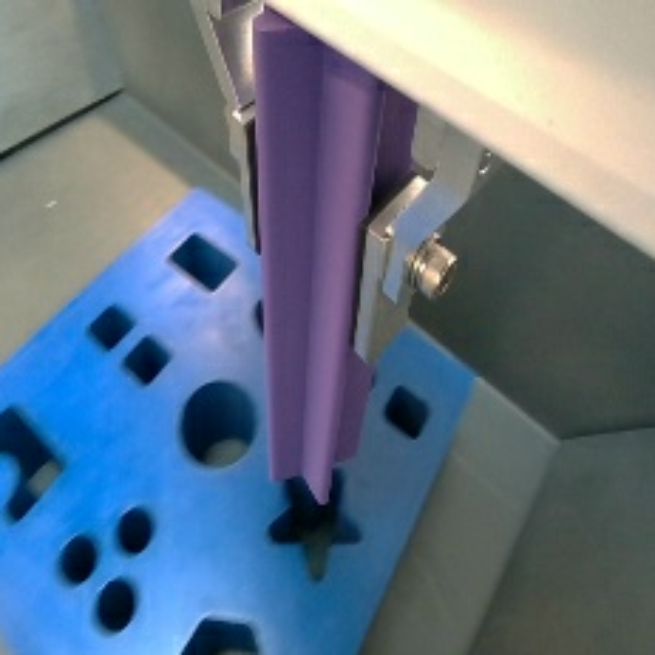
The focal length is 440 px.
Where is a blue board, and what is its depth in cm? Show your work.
Location: (100, 520)
Edges: (1, 370), (373, 615)
Span in the image = sqrt((373 - 1)^2 + (615 - 370)^2) = 445 px
Real span: about 22.9 cm
Depth = focal length * real span / span in the image = 440 * 22.9 / 445 = 22.6 cm
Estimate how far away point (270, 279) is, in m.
0.138
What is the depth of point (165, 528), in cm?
21.5
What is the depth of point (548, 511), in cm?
26.3
